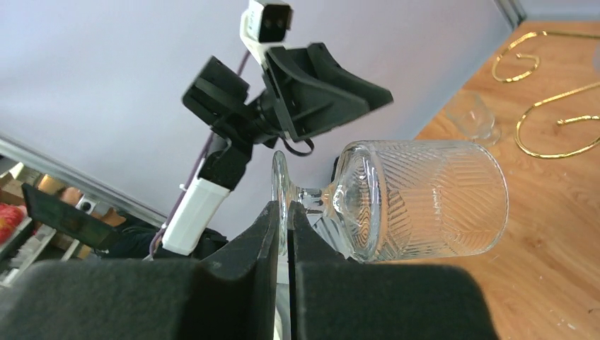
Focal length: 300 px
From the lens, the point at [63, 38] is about 621 millimetres away.
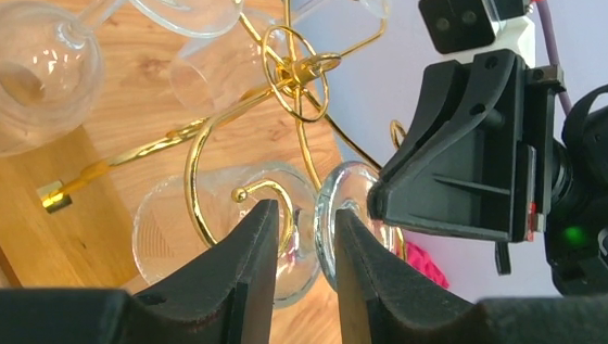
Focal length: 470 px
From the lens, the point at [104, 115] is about 518 millimetres away.
